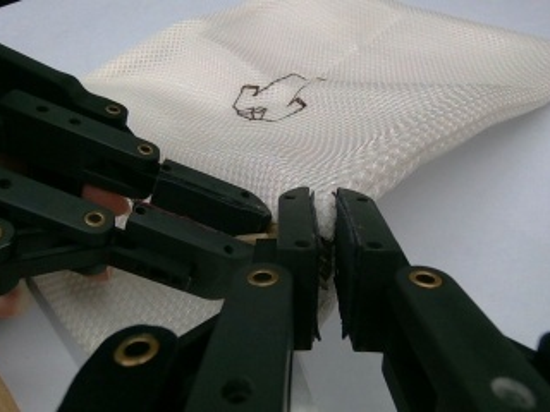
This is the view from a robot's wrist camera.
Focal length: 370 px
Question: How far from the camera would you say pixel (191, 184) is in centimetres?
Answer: 10.8 cm.

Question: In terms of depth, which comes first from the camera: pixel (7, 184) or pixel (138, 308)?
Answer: Pixel (7, 184).

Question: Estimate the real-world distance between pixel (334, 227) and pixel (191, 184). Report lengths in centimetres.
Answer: 4.2 cm.

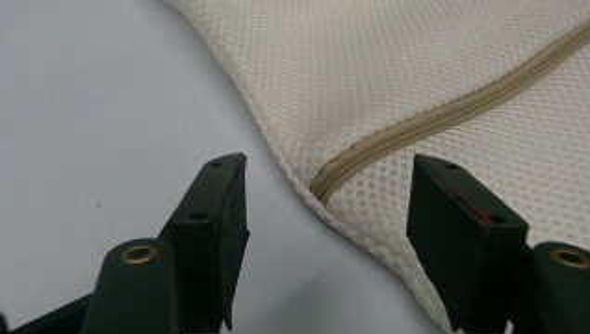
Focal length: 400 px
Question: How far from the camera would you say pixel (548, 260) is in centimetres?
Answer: 6.6 cm.

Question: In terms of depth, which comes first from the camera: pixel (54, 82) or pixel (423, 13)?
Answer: Pixel (54, 82).

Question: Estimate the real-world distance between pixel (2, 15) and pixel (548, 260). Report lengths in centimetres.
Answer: 26.1 cm.

